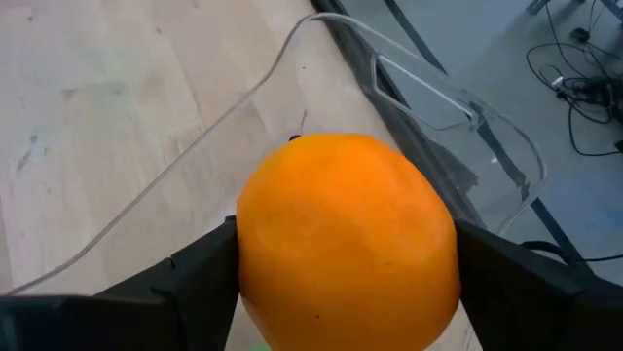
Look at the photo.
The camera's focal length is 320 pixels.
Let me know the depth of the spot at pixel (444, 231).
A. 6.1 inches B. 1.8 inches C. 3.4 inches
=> C. 3.4 inches
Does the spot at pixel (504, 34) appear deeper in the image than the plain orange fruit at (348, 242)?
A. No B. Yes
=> B. Yes
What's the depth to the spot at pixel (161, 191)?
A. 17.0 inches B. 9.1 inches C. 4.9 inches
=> B. 9.1 inches
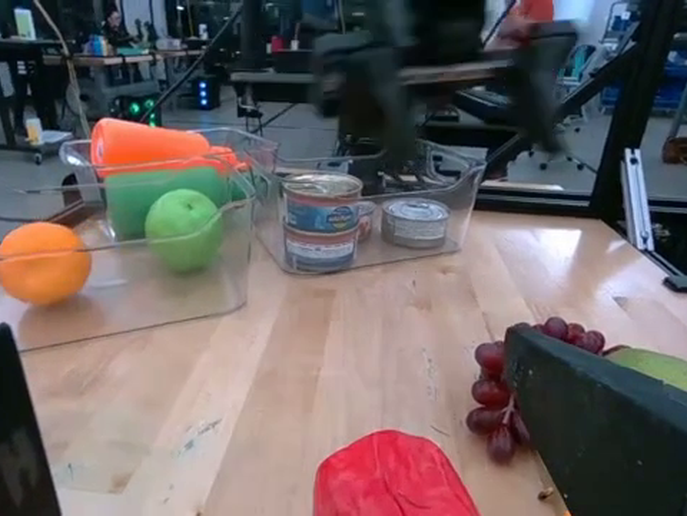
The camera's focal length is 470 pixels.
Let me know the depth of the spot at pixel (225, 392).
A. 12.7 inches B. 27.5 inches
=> A. 12.7 inches
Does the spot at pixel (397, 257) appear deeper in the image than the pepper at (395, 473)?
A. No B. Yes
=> B. Yes
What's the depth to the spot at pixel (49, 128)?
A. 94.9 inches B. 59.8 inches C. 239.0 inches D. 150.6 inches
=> D. 150.6 inches
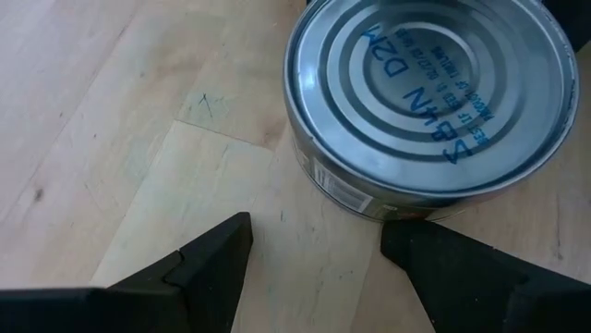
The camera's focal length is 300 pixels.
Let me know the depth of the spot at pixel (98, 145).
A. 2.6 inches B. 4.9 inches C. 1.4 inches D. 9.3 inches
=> B. 4.9 inches
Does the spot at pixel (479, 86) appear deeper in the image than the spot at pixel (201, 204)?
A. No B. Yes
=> A. No
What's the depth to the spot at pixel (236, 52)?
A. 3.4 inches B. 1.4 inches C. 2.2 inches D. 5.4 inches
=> D. 5.4 inches
